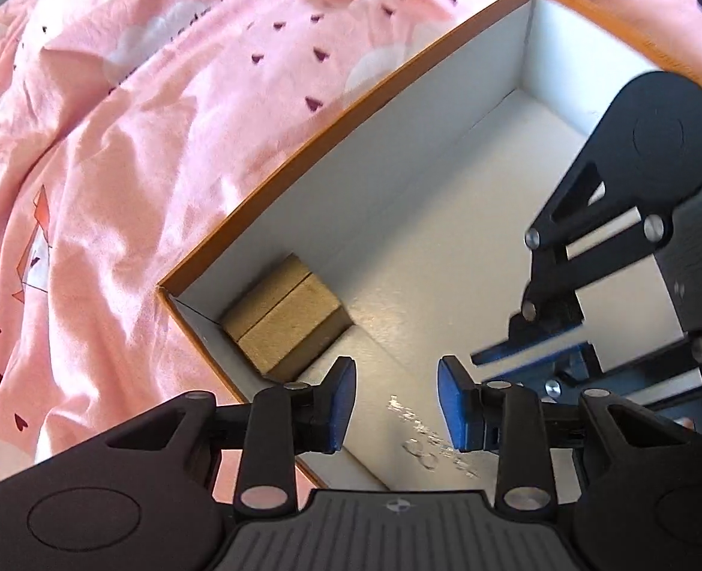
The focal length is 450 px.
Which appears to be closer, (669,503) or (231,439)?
(669,503)

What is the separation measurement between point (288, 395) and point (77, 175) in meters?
0.286

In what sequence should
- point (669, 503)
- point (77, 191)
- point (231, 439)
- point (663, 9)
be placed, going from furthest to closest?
point (77, 191)
point (663, 9)
point (231, 439)
point (669, 503)

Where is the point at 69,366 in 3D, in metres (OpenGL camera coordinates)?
(-0.179, -0.053, -0.240)

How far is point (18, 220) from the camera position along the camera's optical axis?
0.294 m

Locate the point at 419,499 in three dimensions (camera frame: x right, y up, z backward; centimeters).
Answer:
(1.0, -3.3, -6.2)

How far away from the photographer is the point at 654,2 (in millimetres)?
201

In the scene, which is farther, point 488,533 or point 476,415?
point 476,415

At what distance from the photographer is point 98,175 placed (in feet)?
0.929

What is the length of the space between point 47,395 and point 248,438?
0.216 metres

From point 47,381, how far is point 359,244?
212 mm

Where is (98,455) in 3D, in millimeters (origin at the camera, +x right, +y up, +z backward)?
(-46, -31, -68)

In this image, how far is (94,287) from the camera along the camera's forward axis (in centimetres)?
26.4

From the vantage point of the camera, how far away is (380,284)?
0.241 metres

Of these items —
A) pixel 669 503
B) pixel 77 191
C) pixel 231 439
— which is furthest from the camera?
pixel 77 191

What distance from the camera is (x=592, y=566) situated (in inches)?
1.63

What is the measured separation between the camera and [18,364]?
22.1 centimetres

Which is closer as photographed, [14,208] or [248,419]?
[248,419]

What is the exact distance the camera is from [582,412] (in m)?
0.086

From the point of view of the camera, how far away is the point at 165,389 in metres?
0.237

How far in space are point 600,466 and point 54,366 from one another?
0.290 meters

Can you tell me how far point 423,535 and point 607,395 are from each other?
6.0 cm

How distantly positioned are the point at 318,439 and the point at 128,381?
0.197 meters
